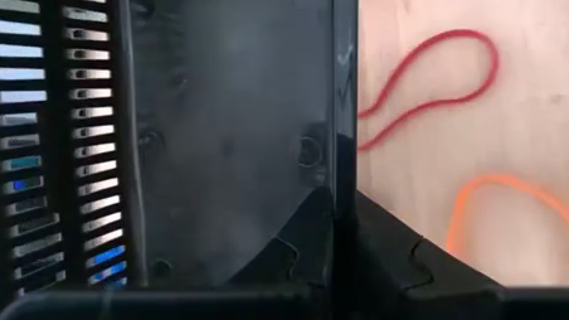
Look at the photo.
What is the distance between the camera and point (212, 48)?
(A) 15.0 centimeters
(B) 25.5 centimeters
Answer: A
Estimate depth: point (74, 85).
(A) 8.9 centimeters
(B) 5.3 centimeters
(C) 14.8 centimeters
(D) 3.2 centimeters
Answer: C
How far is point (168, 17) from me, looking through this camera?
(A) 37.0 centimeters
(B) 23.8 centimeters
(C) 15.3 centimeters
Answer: C
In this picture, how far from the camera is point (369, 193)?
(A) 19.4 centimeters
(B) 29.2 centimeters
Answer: A
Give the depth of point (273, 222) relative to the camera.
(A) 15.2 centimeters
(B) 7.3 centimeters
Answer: A
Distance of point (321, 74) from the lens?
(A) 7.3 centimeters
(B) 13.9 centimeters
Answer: B
